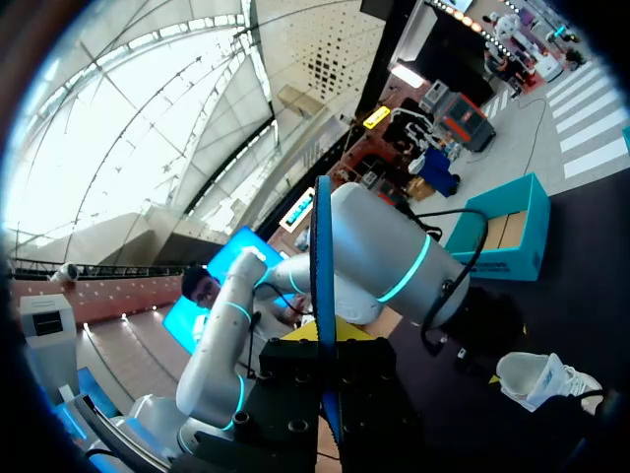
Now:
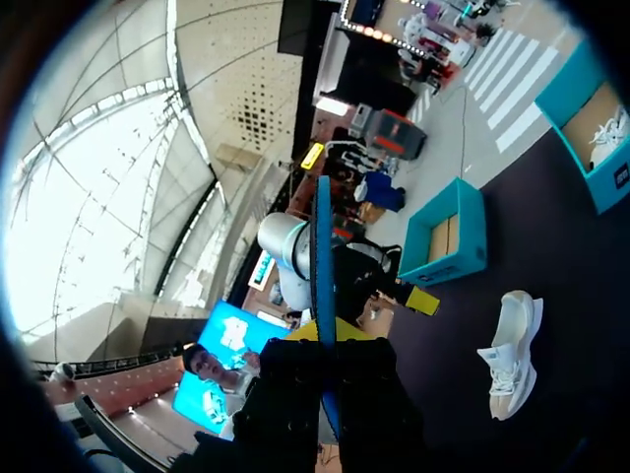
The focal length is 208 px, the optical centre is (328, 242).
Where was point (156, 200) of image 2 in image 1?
[207, 125]
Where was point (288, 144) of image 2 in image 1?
[355, 101]
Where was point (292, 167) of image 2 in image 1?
[354, 123]
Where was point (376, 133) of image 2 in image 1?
[447, 113]
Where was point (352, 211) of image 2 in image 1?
[402, 182]
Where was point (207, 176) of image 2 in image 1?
[264, 112]
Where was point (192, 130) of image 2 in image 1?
[258, 67]
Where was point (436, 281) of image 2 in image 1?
[477, 275]
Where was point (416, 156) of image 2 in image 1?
[481, 150]
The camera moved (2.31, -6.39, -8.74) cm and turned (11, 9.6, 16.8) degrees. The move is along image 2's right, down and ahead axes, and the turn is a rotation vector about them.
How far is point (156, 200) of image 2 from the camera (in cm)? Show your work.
In image 1: (207, 125)
Lens distortion: too large to triangulate
Depth ≈ 351.0 cm
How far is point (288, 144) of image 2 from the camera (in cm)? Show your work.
In image 1: (355, 101)
Lens distortion: too large to triangulate
Depth ≈ 599.3 cm
